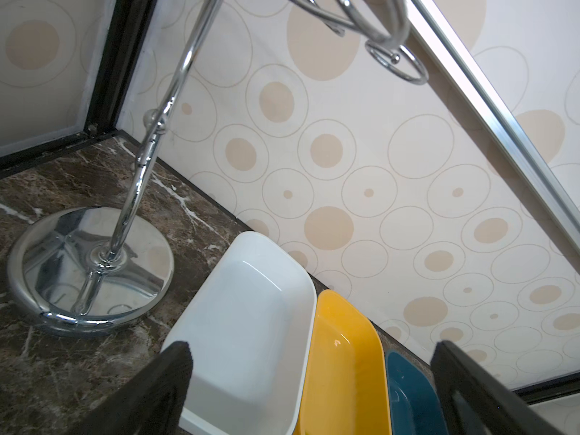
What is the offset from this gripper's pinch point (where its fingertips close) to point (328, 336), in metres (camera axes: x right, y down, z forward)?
(0.067, 0.162, 0.362)

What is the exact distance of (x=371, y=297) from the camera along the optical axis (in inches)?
23.27

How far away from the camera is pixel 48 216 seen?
28.2 cm

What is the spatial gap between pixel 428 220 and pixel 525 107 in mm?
218

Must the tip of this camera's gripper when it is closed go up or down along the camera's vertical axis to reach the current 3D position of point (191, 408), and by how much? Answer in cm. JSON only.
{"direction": "down", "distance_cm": 14.3}

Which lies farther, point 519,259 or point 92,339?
point 519,259

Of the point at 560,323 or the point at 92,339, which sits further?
the point at 560,323

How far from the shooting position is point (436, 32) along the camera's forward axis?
0.291m

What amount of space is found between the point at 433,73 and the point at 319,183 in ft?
0.789

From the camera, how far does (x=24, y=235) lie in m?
0.262

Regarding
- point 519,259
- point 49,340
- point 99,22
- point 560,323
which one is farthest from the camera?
point 560,323

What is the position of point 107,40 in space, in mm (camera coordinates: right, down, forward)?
(-263, -241, 376)

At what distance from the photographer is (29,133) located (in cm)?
37.8

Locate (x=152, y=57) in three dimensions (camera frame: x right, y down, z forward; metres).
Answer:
(-0.217, -0.240, 0.409)

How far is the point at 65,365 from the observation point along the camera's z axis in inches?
9.38

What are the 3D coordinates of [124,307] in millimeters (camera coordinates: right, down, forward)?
(-176, 91, 276)

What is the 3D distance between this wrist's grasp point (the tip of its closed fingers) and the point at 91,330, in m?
0.265

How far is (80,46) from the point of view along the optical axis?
0.354 m

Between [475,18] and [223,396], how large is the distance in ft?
1.809

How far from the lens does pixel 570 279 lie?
0.459 metres

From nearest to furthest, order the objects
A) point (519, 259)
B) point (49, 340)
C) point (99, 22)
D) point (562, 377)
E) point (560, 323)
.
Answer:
point (49, 340), point (99, 22), point (519, 259), point (560, 323), point (562, 377)

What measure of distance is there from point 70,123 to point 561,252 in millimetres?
919

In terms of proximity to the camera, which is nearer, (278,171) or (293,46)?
(293,46)

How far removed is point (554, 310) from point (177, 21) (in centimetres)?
91.5

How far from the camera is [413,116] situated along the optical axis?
1.227ft

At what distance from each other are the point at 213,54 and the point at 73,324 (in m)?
0.371

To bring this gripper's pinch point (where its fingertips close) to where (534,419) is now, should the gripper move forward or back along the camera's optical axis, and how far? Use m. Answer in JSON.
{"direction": "back", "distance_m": 0.040}
